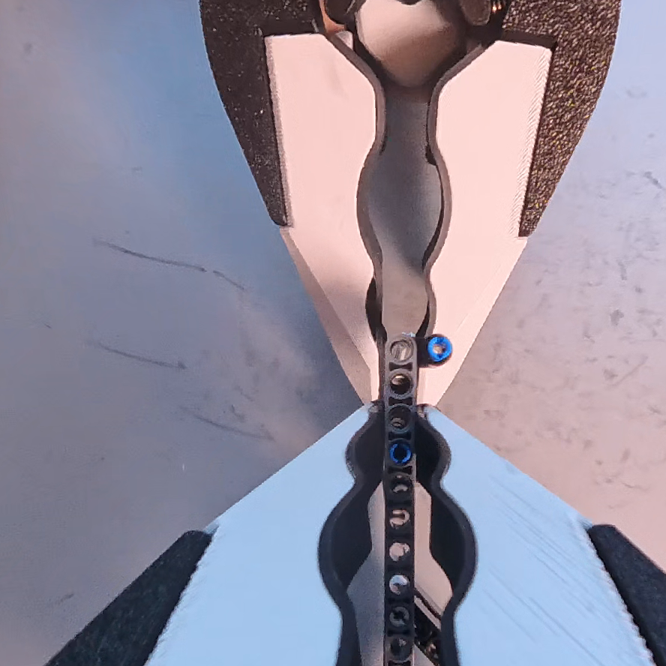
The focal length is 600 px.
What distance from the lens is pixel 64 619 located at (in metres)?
0.202

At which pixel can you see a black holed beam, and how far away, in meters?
[400, 571], 0.133 meters

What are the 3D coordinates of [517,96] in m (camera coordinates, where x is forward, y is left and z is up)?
(0.152, -0.045, 0.052)

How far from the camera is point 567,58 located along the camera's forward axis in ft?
0.488

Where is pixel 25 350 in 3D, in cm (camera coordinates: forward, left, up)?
(23.6, 10.7, -1.1)

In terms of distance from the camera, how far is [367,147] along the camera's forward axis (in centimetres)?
16.1

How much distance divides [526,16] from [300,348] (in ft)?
0.397

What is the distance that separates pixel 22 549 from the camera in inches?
8.32

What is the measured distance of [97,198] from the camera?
253 mm

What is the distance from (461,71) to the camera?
0.153 metres

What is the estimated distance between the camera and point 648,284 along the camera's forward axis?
8.71 inches

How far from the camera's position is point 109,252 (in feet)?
0.806
